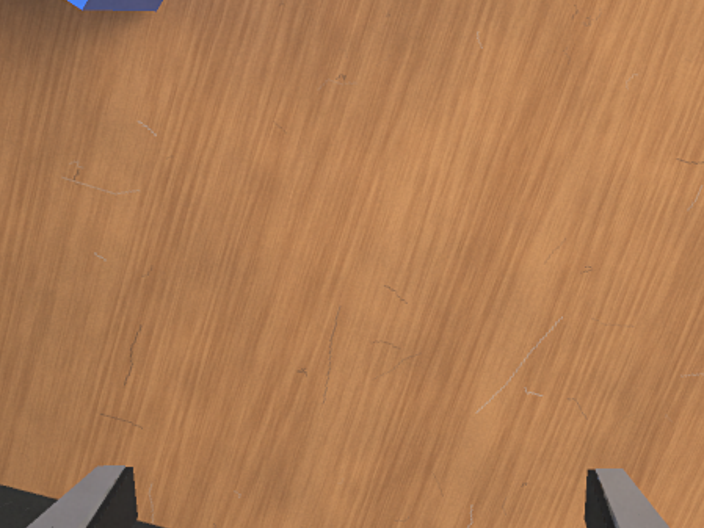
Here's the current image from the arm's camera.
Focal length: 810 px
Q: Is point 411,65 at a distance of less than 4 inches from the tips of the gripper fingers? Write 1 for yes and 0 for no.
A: 0
